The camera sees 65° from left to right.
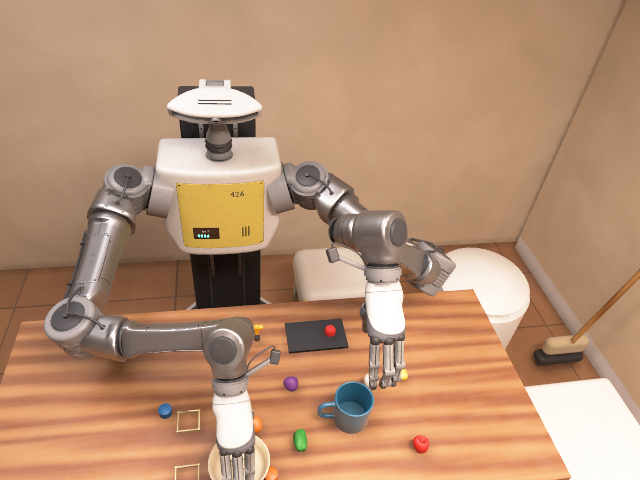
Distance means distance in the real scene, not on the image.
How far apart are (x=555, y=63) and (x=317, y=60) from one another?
1043 mm

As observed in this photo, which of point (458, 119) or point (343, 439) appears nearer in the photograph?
point (343, 439)

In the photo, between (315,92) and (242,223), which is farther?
(315,92)

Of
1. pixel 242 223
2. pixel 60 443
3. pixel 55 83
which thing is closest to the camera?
pixel 60 443

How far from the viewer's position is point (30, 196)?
219.0 centimetres

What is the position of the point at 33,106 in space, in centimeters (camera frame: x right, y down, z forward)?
(-109.5, -51.0, 193.2)

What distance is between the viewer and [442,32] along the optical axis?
2.00 metres

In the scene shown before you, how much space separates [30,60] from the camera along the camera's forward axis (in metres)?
1.82

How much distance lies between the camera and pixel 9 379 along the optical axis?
113.1cm

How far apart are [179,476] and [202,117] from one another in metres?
0.75

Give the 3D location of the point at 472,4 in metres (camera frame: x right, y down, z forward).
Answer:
(0.588, -0.908, 1.949)

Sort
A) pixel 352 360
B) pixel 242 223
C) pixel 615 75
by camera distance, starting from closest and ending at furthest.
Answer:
pixel 352 360 → pixel 242 223 → pixel 615 75

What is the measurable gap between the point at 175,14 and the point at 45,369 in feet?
4.19

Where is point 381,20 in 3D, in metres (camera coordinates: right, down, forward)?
(0.235, -0.839, 1.932)

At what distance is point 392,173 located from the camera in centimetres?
243.1

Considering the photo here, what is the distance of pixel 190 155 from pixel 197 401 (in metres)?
0.59

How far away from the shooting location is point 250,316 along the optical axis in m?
1.32

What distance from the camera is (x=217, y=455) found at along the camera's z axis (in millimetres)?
1016

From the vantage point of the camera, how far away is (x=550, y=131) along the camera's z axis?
241.9 centimetres

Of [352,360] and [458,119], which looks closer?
[352,360]

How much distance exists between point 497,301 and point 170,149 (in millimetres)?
1183

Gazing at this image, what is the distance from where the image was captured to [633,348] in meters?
2.05

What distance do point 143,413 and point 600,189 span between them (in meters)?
2.02
